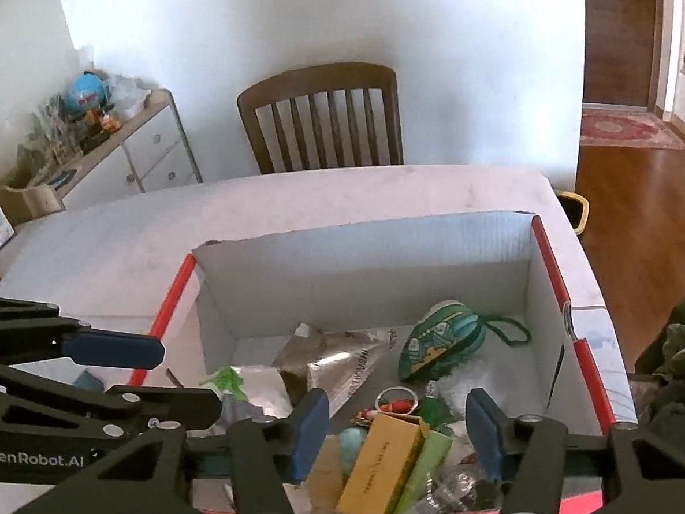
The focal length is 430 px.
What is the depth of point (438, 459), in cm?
24.8
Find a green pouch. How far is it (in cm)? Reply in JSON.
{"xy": [443, 340], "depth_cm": 29.7}
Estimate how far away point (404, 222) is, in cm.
31.1
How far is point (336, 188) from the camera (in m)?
0.58
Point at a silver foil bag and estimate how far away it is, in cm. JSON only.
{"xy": [338, 360], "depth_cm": 31.4}
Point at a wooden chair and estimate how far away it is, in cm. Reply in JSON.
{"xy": [321, 116], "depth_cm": 116.0}
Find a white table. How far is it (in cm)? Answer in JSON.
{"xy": [345, 210], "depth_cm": 53.4}
